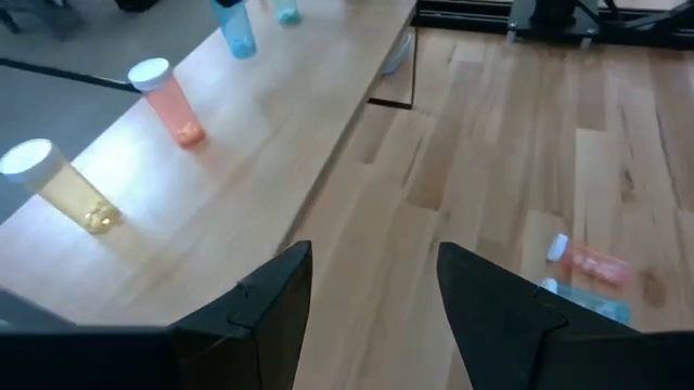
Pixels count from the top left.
Input: As seen in the frame, on which horizontal side of the fingertips is the blue bottle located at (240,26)?
Output: left
Input: Judging by the photo, are the gripper fingertips left of the white cap located at (150,74) or right of it?
Output: right
Input: Should the gripper move down or up in the image to line up with the white cap located at (150,74)?
Output: up
